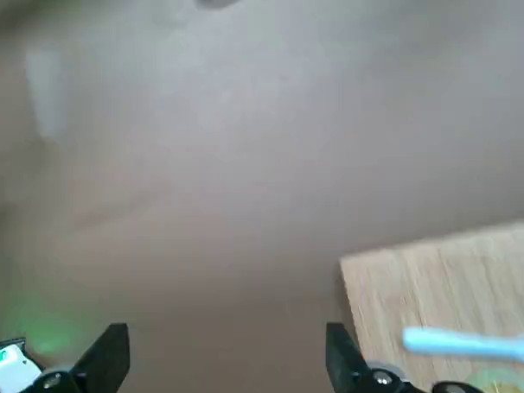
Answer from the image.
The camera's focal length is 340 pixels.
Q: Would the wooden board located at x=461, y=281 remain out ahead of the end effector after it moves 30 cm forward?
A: no
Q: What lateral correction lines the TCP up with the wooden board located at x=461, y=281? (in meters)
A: right: 0.242 m
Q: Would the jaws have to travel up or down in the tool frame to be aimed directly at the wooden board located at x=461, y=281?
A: down
